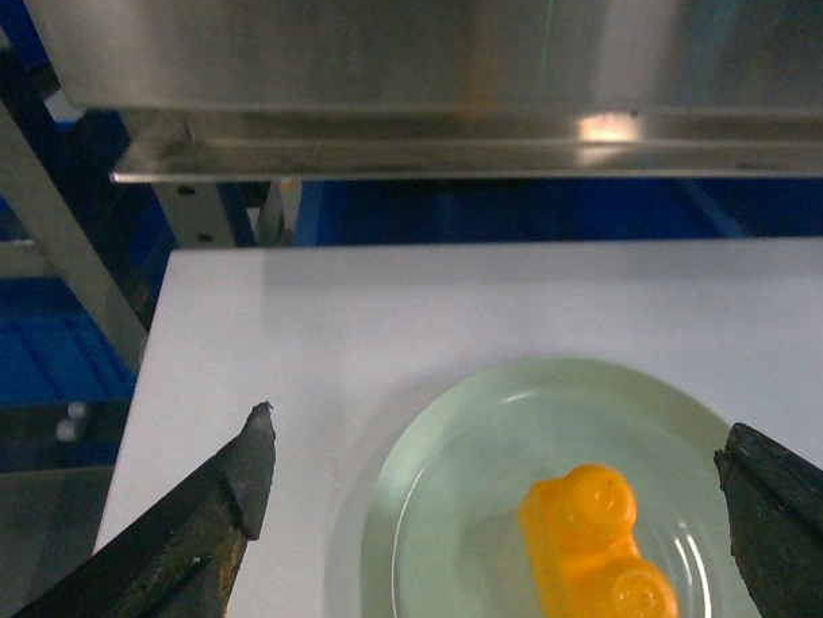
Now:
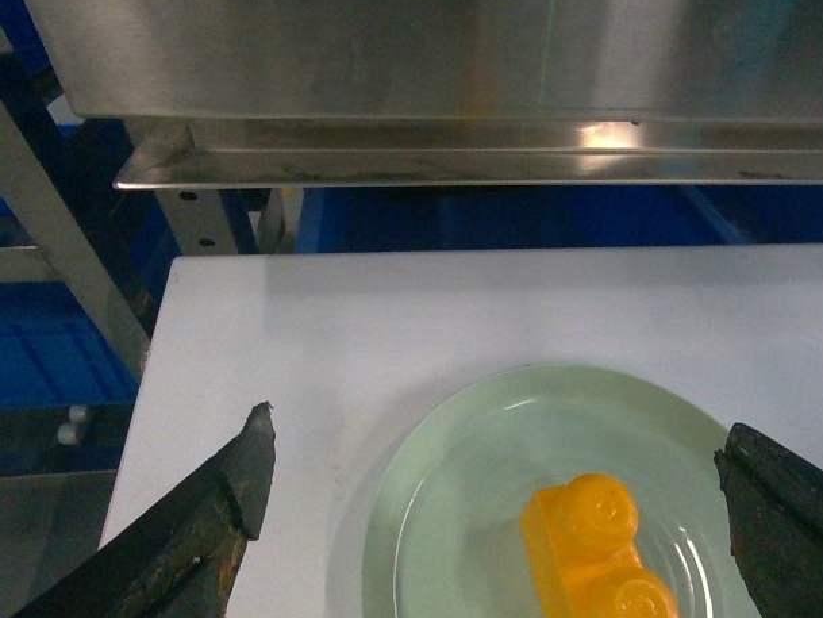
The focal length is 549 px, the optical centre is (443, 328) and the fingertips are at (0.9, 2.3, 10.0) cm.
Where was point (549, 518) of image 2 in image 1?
[547, 510]
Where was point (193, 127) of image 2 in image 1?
[190, 120]
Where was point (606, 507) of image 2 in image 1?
[604, 499]
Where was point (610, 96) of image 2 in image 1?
[609, 88]
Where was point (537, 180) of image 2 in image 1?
[536, 172]
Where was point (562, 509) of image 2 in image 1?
[561, 500]
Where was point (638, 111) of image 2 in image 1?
[637, 103]
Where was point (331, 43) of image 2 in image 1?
[328, 33]
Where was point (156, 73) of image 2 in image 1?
[151, 64]
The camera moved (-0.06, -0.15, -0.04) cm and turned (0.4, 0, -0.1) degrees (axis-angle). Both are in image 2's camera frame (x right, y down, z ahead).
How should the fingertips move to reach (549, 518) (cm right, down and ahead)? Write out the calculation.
Match in image 1: (547, 510)
Lens distortion: small
Without the rotation = (547, 510) rotated by (-0.4, 0, 0.1) degrees = (547, 514)
Shift in y = 514 - 518 = -4 px, too small to triangulate
Estimated depth ≈ 18.8 cm
Right of the camera = (x - centre x) * depth / focal length = (549 - 443) * 18.8 / 549 = 3.6 cm
Down from the camera = (y - centre y) * depth / focal length = (518 - 328) * 18.8 / 549 = 6.5 cm
From the fingertips = (right, down, depth) - fingertips = (3.6, 6.5, 18.8) - (0.9, 2.3, 10.0) = (2.7, 4.2, 8.8) cm
If I closed now, would that point be between the fingertips? no
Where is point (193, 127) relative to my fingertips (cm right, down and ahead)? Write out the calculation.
Match in image 1: (190, 120)
Lens distortion: small
Without the rotation = (190, 120) rotated by (-0.4, 0, 0.1) degrees = (191, 124)
Shift in y = 124 - 127 = -3 px, too small to triangulate
Estimated depth ≈ 24.9 cm
Right of the camera = (x - centre x) * depth / focal length = (193 - 443) * 24.9 / 549 = -11.3 cm
Down from the camera = (y - centre y) * depth / focal length = (127 - 328) * 24.9 / 549 = -9.1 cm
From the fingertips = (right, down, depth) - fingertips = (-11.3, -9.1, 24.9) - (0.9, 2.3, 10.0) = (-12.2, -11.4, 14.9) cm
If I closed now, would that point be between the fingertips? no
